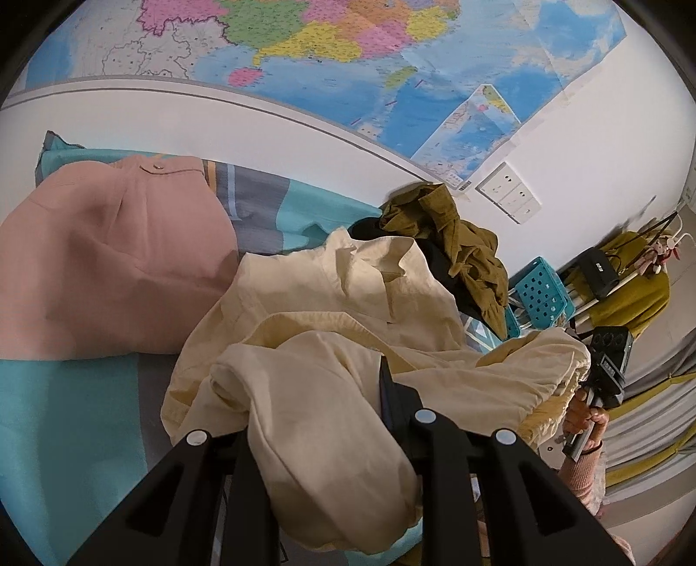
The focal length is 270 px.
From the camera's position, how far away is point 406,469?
0.213ft

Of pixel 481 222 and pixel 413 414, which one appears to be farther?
pixel 481 222

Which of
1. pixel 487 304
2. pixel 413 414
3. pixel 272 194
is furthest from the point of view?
pixel 487 304

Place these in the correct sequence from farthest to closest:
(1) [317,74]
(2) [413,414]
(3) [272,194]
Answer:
(3) [272,194], (1) [317,74], (2) [413,414]

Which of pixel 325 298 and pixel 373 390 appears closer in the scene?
pixel 373 390

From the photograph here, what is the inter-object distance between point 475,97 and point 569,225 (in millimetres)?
645

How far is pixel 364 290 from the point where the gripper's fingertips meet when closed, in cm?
23.0

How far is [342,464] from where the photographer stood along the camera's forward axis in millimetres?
64

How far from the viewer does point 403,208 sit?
1.460 ft

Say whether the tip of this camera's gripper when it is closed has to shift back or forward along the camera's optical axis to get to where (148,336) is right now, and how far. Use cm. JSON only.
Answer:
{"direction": "forward", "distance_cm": 4.6}

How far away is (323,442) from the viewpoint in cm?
6.8

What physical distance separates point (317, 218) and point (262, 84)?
0.742 feet

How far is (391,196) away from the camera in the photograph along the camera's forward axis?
43.5 cm

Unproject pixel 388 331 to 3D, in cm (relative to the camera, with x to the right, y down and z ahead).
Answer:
(5.4, 4.2, 35.6)

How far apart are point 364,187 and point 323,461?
411 mm

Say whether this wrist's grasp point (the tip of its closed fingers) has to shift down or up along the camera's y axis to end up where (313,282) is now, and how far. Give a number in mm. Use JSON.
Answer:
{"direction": "up", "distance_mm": 55}

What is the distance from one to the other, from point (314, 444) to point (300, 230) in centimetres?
35.5

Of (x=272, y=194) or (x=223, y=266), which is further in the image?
(x=272, y=194)

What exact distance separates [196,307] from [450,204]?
37.3 cm

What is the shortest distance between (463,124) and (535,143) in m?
0.183

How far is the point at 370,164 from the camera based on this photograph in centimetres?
36.6

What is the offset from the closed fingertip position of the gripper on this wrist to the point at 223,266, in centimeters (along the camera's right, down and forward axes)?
(-12.4, -6.8, 11.6)

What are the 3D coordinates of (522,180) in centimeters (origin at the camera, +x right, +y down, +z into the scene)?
(36.5, -25.0, 43.4)

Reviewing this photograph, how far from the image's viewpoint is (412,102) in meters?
0.275

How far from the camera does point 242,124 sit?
0.861 ft

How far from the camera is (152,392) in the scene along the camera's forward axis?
7.15 inches

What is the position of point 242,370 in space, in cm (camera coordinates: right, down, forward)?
(-3.5, 2.3, 8.3)
